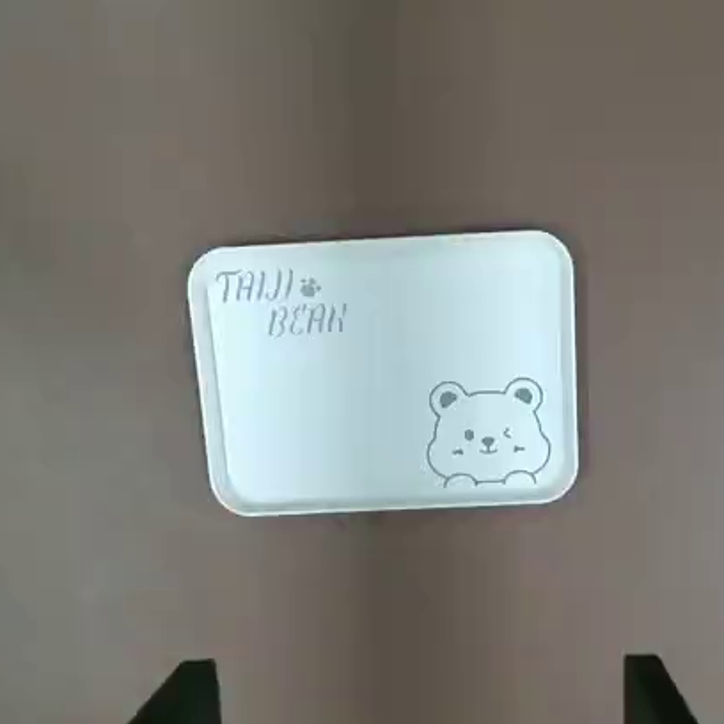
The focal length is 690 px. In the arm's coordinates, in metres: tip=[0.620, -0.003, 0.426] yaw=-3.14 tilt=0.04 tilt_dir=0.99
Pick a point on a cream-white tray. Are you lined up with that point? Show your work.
Cream-white tray: at (382, 371)
Where the gripper would land: (469, 409)
Offset right in the picture ≈ -0.071 m
Offset up in the picture ≈ 0.031 m
Picture right, in the arm's axes = (cos(yaw), sin(yaw)) = (cos(-3.14), sin(-3.14)) = (-1.000, -0.002)
Picture up, in the arm's axes = (-sin(yaw), cos(yaw)) = (0.002, -1.000)
Move = offset right × picture right + offset up × picture up = -0.071 × (-1.000, -0.002) + 0.031 × (0.002, -1.000) = (0.071, -0.031) m
Target = tip + move = (0.620, -0.003) + (0.071, -0.031) = (0.691, -0.034) m
Length of the move = √(0.071² + (-0.031)²) = 0.077 m
Lined up (within 0.02 m)? 0.077 ≥ 0.02, so no
